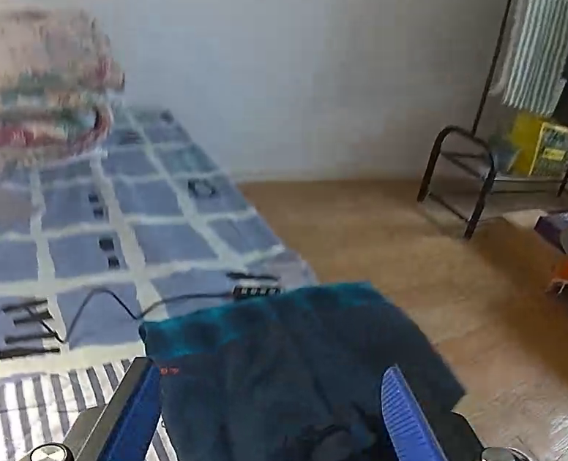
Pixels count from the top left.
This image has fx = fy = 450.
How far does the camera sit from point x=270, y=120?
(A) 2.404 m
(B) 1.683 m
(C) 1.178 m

B

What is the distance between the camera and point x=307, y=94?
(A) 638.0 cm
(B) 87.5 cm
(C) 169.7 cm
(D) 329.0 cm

C

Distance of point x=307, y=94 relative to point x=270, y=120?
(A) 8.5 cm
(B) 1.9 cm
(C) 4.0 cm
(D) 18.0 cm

D

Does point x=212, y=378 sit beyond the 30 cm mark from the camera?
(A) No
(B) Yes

B

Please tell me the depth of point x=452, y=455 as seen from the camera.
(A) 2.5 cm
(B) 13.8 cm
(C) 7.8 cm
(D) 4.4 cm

C

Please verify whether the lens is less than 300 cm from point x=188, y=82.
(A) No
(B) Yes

B

